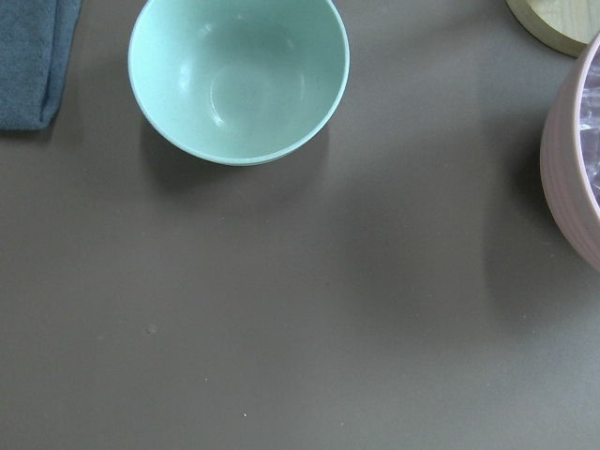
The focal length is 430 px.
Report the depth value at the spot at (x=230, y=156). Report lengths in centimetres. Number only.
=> 27.9
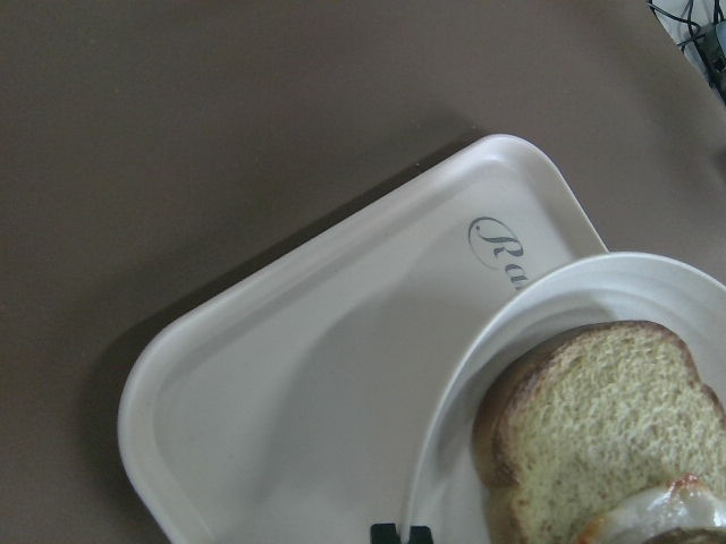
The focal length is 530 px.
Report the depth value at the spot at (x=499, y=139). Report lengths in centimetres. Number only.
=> 24.3
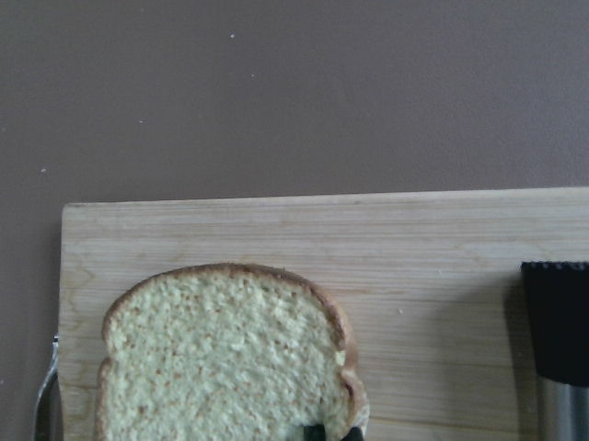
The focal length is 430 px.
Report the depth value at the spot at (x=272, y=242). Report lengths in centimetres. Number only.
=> 17.1
